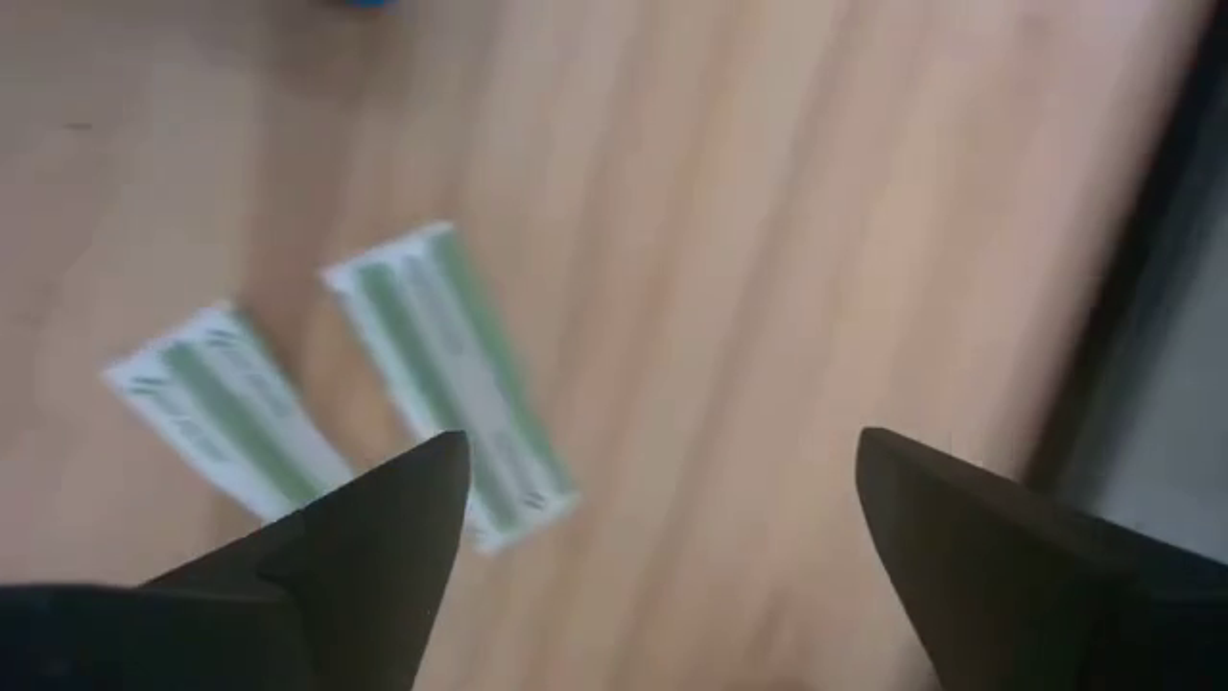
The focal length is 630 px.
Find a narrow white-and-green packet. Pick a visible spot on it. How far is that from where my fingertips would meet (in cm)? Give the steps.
Where the fingertips would meet: at (672, 454), depth ≈ 10.9 cm
Narrow white-and-green packet: at (415, 306), depth ≈ 16.5 cm
Ahead = object depth - fingertip depth = 16.5 - 10.9 = 5.6 cm
Right of the fingertips ≈ -6.3 cm
Down from the fingertips ≈ -3.0 cm
Straight-line distance = √(ahead² + right² + down²) = √(5.6² + (-6.3)² + (-3.0)²) = 8.9 cm
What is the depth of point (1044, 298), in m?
0.23
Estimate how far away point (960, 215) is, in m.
0.21
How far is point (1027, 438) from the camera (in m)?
0.24
